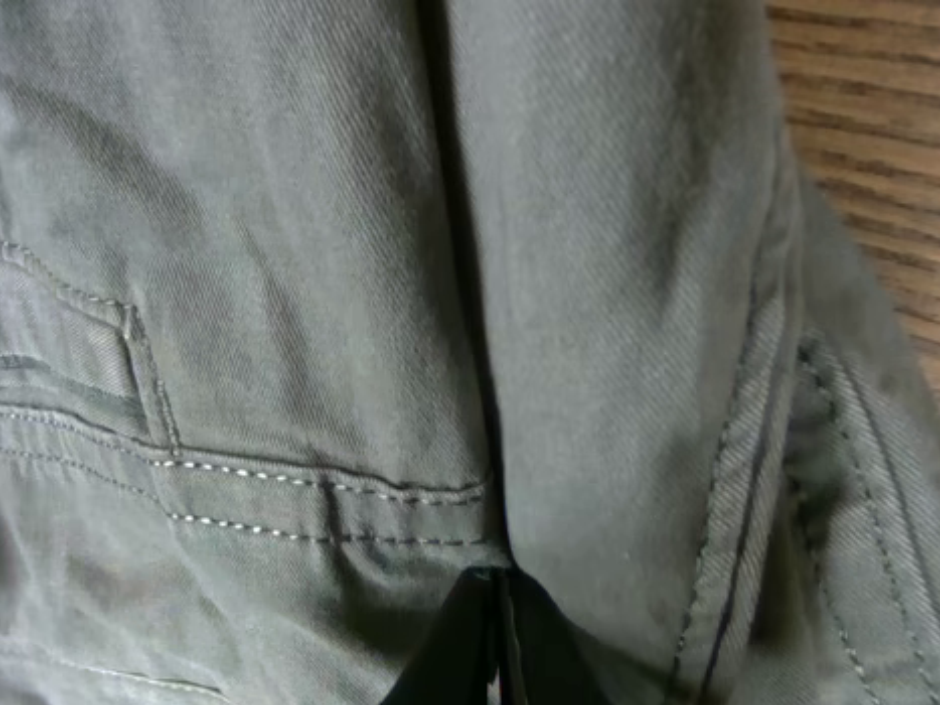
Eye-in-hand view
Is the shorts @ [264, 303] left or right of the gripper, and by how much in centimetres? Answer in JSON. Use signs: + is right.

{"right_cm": -3.6}

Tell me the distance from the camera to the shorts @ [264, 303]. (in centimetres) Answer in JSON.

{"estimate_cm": 10.2}

